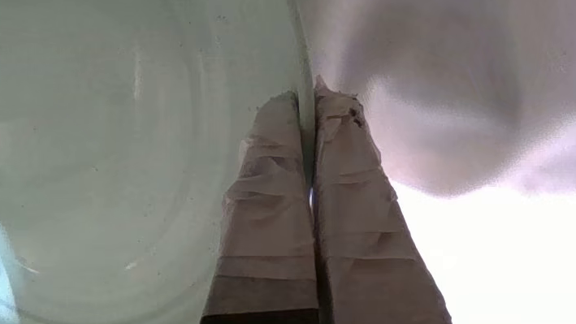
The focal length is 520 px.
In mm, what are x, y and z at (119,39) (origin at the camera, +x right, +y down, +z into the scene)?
(-57, -41, 173)

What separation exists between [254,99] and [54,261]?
0.362 ft

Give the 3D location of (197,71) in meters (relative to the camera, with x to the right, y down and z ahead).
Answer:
(-0.029, -0.029, 0.165)

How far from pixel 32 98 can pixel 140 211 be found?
58mm

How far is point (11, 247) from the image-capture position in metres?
0.204

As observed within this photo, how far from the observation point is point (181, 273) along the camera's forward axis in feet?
0.606

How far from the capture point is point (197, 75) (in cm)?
16.6

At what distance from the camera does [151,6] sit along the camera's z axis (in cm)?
16.3

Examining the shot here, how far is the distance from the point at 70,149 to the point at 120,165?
0.069 feet

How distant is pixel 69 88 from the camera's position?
184 mm

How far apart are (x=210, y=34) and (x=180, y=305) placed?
94 millimetres

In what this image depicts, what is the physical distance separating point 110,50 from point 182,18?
3.2cm

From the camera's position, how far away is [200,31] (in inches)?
6.24

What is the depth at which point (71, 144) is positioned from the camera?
0.191 metres

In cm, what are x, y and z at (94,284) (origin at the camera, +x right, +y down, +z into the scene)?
(-7.4, 4.7, 19.9)

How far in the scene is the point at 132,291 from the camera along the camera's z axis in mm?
195

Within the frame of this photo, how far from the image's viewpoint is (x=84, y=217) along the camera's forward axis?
7.76 inches

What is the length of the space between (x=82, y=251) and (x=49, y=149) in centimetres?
4.1
